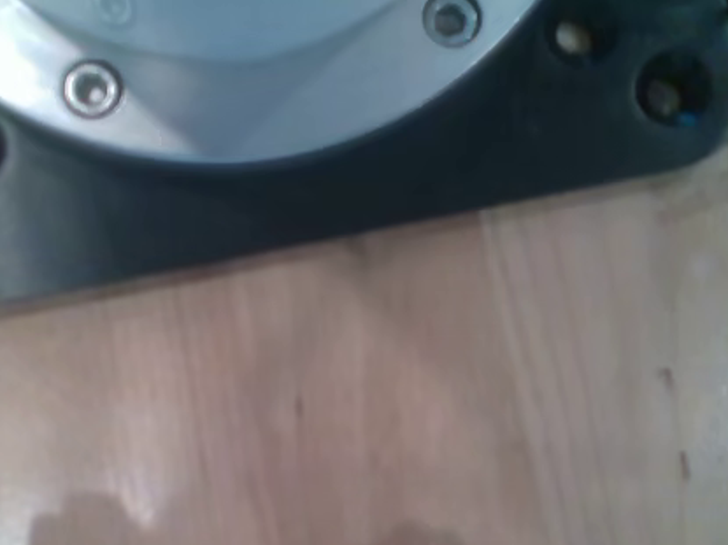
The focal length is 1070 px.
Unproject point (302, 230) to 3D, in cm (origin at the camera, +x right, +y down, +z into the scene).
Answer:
(-1.0, -0.7, 17.1)

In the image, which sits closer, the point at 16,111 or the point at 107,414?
the point at 16,111

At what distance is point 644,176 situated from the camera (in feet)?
0.57

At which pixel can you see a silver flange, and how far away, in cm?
[235,27], 11.9 cm

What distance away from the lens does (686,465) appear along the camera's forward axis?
0.18m

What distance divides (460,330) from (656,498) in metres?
0.04

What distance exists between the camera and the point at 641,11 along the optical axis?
0.17m

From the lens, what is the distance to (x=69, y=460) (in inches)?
6.69

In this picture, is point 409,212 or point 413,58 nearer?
point 413,58

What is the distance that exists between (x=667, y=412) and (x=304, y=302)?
6.2 cm

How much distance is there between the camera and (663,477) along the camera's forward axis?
0.18 metres

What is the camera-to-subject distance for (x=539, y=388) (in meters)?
0.18

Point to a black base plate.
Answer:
(290, 200)

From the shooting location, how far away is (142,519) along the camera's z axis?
0.17 meters

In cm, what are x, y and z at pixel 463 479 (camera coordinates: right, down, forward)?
(1.6, 3.4, 17.4)

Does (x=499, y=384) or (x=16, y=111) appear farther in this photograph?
(x=499, y=384)

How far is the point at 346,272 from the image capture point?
0.17 metres

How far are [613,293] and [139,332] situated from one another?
0.255 feet

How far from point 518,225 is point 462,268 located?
0.01 meters
